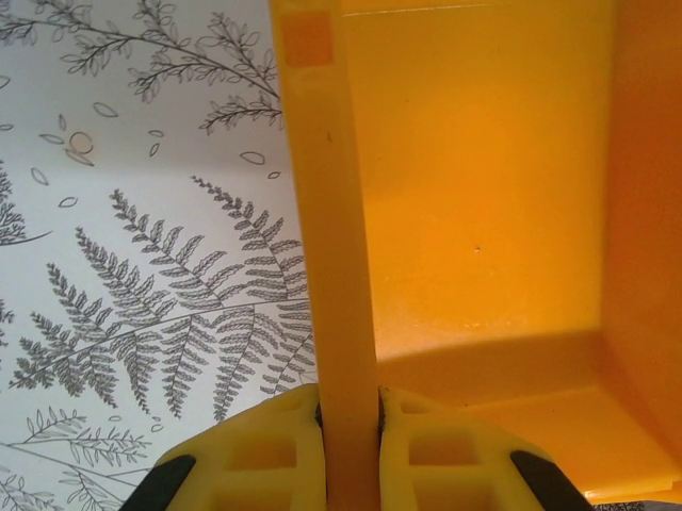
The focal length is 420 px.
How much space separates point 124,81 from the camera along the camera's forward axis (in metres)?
0.14

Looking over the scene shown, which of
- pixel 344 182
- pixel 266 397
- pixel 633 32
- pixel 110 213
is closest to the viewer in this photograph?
pixel 344 182

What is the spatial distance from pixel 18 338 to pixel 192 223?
0.270ft

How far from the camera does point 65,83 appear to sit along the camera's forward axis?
0.14m

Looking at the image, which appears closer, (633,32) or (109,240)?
(633,32)

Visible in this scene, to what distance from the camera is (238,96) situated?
0.464ft

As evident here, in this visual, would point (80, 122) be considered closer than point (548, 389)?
Yes

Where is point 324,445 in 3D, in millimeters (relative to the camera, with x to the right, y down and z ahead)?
(-4, 33, 73)

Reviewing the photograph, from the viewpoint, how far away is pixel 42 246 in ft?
0.49

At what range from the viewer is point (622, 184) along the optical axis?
0.14m

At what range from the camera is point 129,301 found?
0.514 ft

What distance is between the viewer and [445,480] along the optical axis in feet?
0.18

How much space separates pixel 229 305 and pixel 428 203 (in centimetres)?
8.3

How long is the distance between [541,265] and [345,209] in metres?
0.11

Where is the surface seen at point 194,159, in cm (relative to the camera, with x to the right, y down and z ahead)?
(-5.3, -3.4, 14.6)

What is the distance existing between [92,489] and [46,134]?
146 mm

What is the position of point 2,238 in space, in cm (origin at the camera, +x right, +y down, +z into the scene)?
(-12.4, -0.6, 14.8)

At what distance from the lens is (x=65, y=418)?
6.57 inches

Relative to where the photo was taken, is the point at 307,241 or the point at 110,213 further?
the point at 110,213

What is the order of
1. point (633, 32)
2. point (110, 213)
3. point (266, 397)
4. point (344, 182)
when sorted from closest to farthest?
1. point (344, 182)
2. point (633, 32)
3. point (110, 213)
4. point (266, 397)

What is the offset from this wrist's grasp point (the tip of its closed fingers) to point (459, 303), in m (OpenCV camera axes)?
(0.040, -0.017, 0.058)

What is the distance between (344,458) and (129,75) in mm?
137

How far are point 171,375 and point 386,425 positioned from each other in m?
0.12

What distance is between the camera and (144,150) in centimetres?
14.4

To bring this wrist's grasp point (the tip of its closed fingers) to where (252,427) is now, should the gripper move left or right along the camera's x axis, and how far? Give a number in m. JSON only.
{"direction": "left", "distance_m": 0.018}

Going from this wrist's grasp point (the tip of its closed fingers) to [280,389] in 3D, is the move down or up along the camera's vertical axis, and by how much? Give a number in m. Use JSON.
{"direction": "down", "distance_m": 0.020}

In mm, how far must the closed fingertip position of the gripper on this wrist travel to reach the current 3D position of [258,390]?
86
